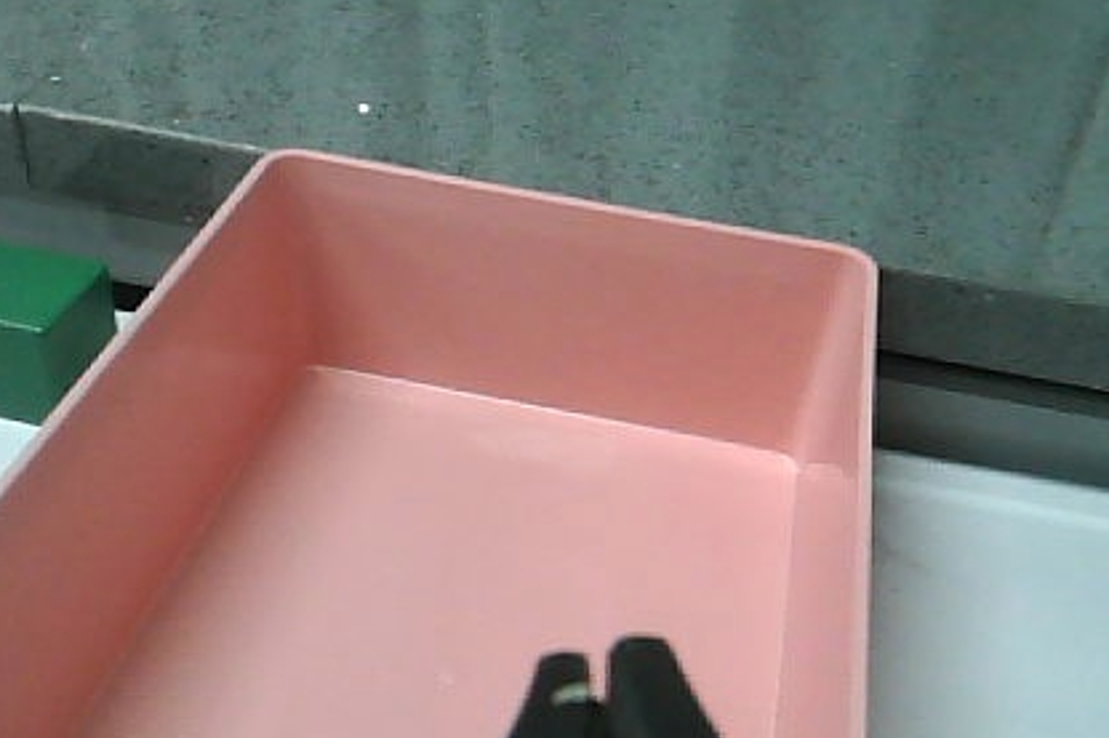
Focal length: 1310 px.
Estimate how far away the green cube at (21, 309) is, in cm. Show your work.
Real span: about 6.7 cm
Edge pixels: (1, 413), (34, 249)
Span in the image = sqrt((34 - 1)^2 + (413 - 249)^2) = 167 px
Distance from the camera = focal length * real span / span in the image = 1310 * 6.7 / 167 = 52.6 cm
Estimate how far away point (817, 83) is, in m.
0.631
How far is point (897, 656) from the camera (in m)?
0.478
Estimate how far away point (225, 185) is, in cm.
53.4
